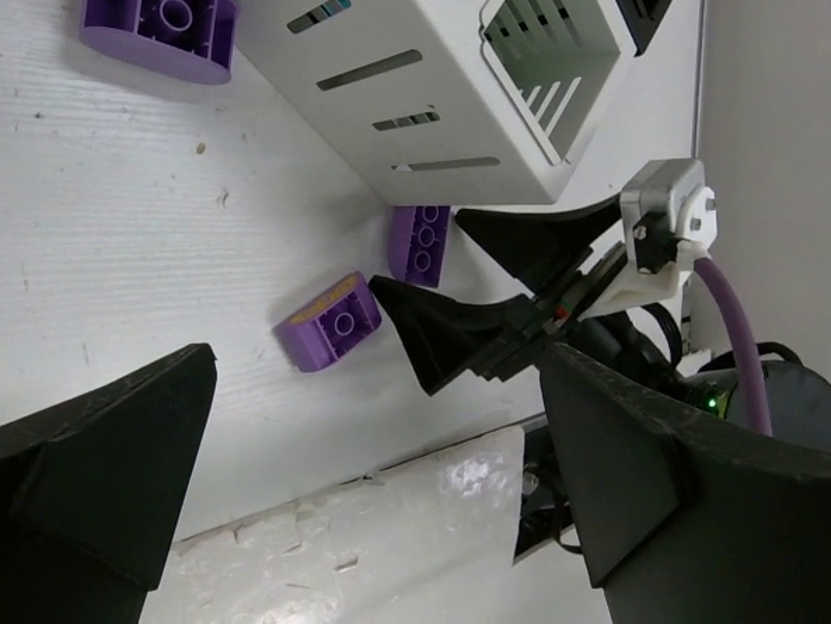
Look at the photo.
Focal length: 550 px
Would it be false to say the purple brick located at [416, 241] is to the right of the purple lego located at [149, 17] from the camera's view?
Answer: no
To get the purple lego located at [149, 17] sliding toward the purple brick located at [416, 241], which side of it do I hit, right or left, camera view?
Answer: left
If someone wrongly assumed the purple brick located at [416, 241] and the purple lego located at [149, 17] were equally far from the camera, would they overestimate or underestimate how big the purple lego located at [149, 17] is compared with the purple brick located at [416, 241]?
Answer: overestimate
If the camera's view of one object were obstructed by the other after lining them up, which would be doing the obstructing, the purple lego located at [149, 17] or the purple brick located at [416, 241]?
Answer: the purple lego
